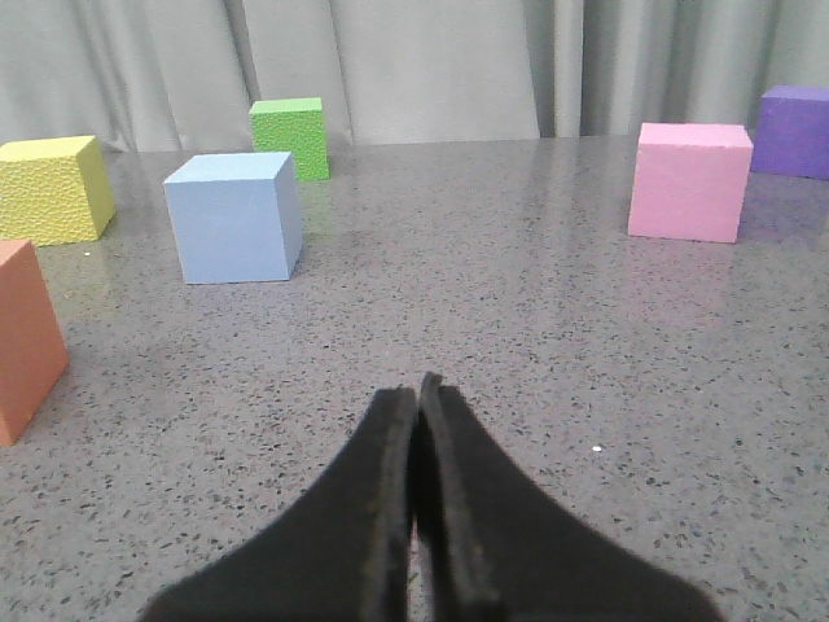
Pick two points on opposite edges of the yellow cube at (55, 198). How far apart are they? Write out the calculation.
Actual size ≈ 7.5 cm
Edges: (50, 139), (59, 244)
Size in the image = √((59 − 50)² + (244 − 139)²) = 105 px
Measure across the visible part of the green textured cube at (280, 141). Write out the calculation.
Actual size ≈ 6.1 cm
Edges: (254, 145), (326, 136)
Size in the image = √((326 − 254)² + (145 − 136)²) = 73 px
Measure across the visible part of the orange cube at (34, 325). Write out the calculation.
Actual size ≈ 7.2 cm
Edges: (34, 245), (34, 416)
Size in the image = 416 − 245 = 171 px
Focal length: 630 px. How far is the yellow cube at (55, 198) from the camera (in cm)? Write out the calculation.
Distance = focal length × actual size ÷ size in the image = 630 × 7.5 ÷ 105 = 45.0 cm
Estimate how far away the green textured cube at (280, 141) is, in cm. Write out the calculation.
Distance = focal length × actual size ÷ size in the image = 630 × 6.1 ÷ 73 = 52.6 cm
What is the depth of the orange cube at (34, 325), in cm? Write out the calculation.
Distance = focal length × actual size ÷ size in the image = 630 × 7.2 ÷ 171 = 26.5 cm
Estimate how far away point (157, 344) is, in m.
0.311
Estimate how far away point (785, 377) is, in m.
0.263
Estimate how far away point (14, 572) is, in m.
0.191
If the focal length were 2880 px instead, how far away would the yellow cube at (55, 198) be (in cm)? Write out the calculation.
Distance = focal length × actual size ÷ size in the image = 2880 × 7.5 ÷ 105 = 205.7 cm
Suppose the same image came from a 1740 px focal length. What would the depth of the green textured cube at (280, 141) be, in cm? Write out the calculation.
Distance = focal length × actual size ÷ size in the image = 1740 × 6.1 ÷ 73 = 145.4 cm
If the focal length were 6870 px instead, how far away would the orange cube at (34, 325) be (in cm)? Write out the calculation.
Distance = focal length × actual size ÷ size in the image = 6870 × 7.2 ÷ 171 = 289.3 cm
